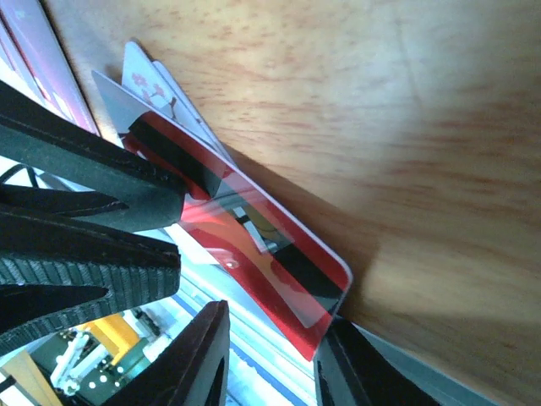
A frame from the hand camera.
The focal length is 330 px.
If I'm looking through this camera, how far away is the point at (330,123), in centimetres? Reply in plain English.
The z-distance from the camera to the point at (330,123) is 4.5 cm.
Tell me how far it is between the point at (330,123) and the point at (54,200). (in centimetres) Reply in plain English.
The point at (330,123) and the point at (54,200) are 8.7 cm apart.
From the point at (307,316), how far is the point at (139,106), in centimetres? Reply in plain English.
The Euclidean distance from the point at (307,316) to the point at (139,106) measures 6.6 cm.
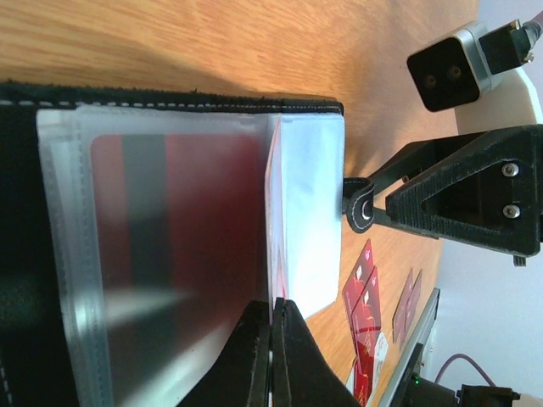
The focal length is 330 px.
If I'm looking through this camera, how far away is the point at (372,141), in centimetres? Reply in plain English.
The z-distance from the camera to the point at (372,141) is 22.7 cm.
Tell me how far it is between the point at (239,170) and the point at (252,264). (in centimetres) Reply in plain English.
The point at (239,170) and the point at (252,264) are 3.5 cm apart.
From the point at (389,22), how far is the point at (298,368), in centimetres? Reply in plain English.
The Euclidean distance from the point at (389,22) to the point at (298,368) measures 23.0 cm.
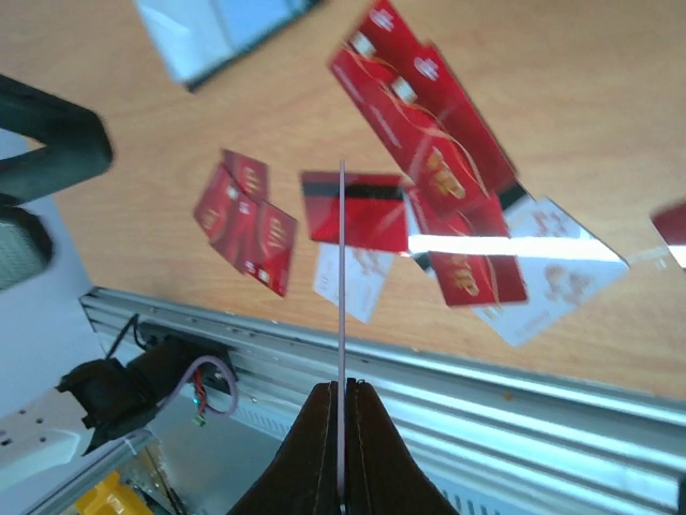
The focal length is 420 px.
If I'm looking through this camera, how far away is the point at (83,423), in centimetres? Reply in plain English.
The z-distance from the camera to the point at (83,423) is 41.8 cm.
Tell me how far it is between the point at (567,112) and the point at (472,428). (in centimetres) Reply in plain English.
The point at (567,112) and the point at (472,428) are 22.6 cm apart.
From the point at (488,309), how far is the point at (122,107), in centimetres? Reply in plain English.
The Euclidean distance from the point at (488,309) to the point at (122,107) measures 38.5 cm.
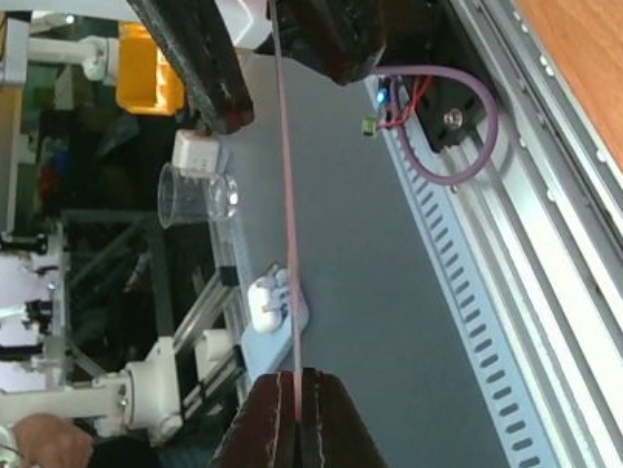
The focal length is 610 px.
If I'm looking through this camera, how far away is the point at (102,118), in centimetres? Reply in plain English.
The z-distance from the camera to the point at (102,118) is 412.1 cm.
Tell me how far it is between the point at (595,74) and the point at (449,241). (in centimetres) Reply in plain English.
The point at (595,74) and the point at (449,241) are 15.7 cm apart.
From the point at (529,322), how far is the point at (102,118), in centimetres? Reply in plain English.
The Euclidean distance from the point at (529,322) to the point at (102,118) measures 414.4 cm.
